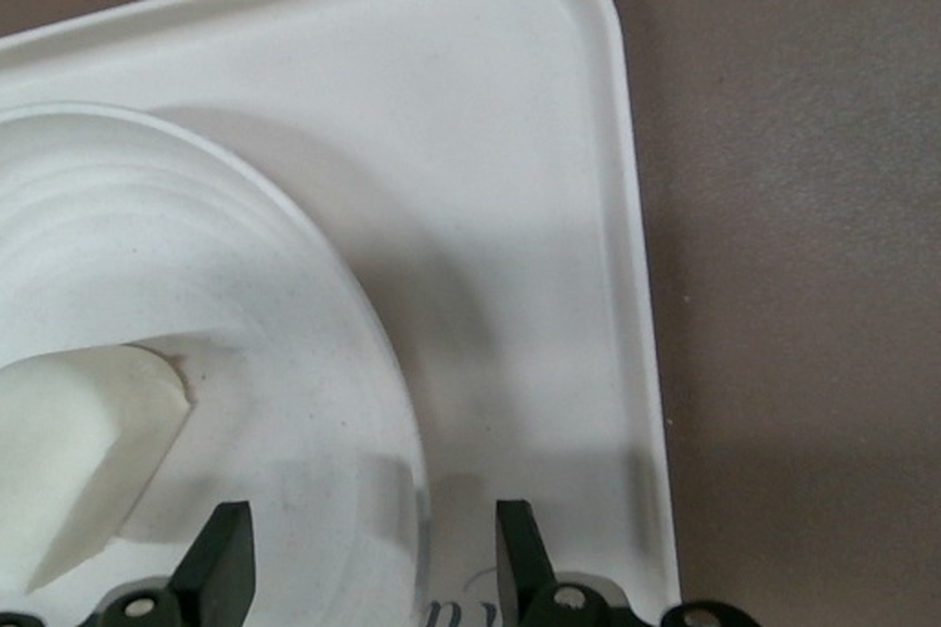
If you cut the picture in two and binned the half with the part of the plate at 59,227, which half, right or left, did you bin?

left

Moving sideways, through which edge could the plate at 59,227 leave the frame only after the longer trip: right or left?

right

